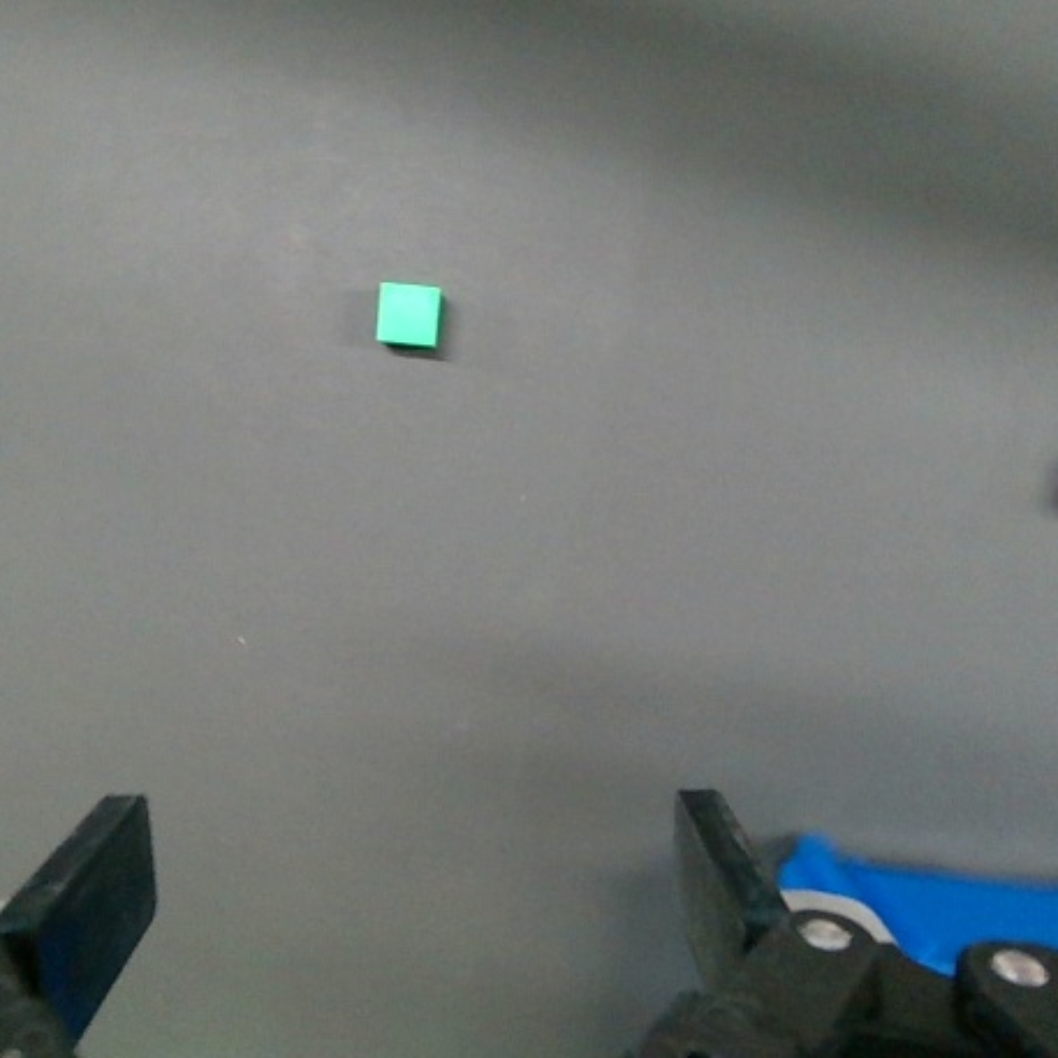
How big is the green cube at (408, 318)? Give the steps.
Physical span ≈ 3.7 cm
Edges: (407, 347), (411, 284)
Span in pixels = √((411 - 407)² + (347 - 284)²) = 63 px
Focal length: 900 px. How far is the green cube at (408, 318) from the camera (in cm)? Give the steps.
Depth = focal length × physical span / span in pixels = 900 × 3.7 / 63 = 52.9 cm
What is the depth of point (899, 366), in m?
0.580
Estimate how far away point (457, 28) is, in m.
0.554
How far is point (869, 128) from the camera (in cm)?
56.1
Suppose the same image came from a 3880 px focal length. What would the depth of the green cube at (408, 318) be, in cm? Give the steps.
Depth = focal length × physical span / span in pixels = 3880 × 3.7 / 63 = 227.9 cm
